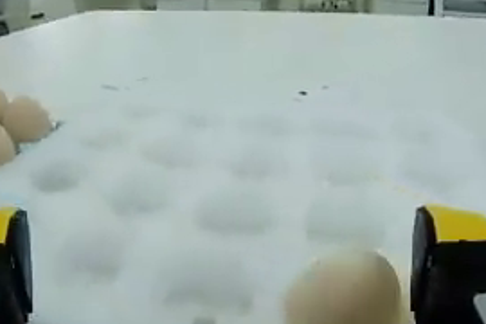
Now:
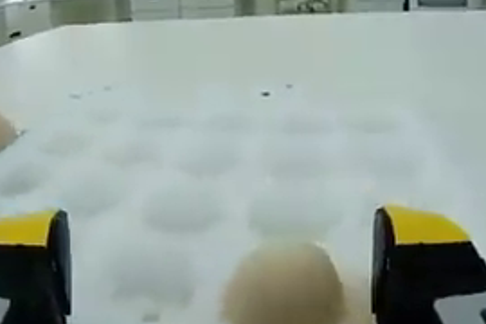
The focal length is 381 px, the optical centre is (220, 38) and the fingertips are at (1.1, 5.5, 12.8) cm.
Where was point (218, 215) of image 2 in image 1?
[271, 219]
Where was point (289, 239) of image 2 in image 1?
[348, 246]
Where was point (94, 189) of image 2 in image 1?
[137, 187]
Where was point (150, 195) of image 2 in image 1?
[199, 196]
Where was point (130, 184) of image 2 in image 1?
[176, 184]
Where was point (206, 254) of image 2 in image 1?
[261, 260]
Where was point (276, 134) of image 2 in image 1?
[321, 137]
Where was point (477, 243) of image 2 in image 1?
out of view
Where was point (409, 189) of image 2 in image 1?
[450, 195]
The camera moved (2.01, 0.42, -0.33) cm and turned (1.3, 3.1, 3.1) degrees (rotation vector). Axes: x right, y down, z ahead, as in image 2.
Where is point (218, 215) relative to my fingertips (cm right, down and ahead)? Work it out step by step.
In image 1: (271, 219)
Lens distortion: too large to triangulate
Estimated depth ~ 16.9 cm
Right of the camera ~ -0.1 cm
Down from the camera ~ 8.5 cm
From the fingertips = (right, down, depth) - fingertips = (-0.1, 8.5, 16.9) - (1.1, 5.5, 12.8) = (-1.2, 3.0, 4.1) cm
Is that point where the fingertips would close? no
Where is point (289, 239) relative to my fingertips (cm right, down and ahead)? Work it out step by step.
In image 1: (348, 246)
Lens distortion: too large to triangulate
Estimated depth ~ 14.6 cm
Right of the camera ~ 3.0 cm
Down from the camera ~ 8.7 cm
From the fingertips = (right, down, depth) - fingertips = (3.0, 8.7, 14.6) - (1.1, 5.5, 12.8) = (1.9, 3.2, 1.8) cm
Is that point where the fingertips would close? no
